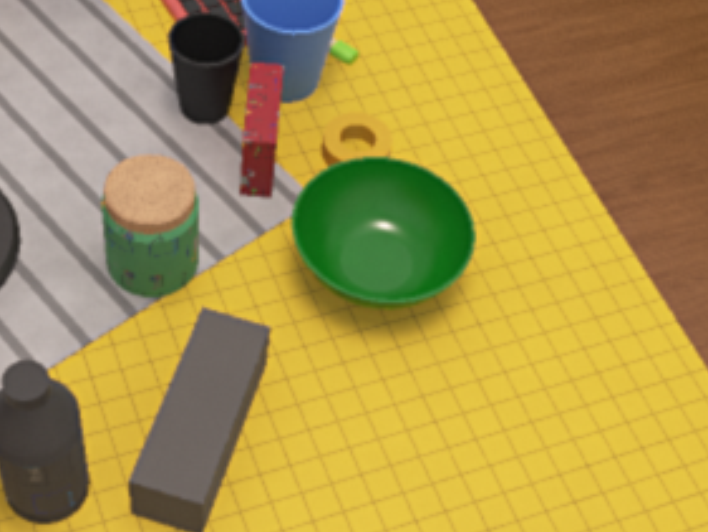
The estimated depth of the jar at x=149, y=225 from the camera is 90.8 cm.
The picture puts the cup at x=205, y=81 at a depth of 104.7 cm.
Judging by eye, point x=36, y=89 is 110.3 cm from the camera.
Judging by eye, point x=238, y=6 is 117.3 cm from the camera.
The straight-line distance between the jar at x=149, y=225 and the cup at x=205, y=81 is 18.8 cm.
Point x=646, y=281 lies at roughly 105.3 cm from the camera.
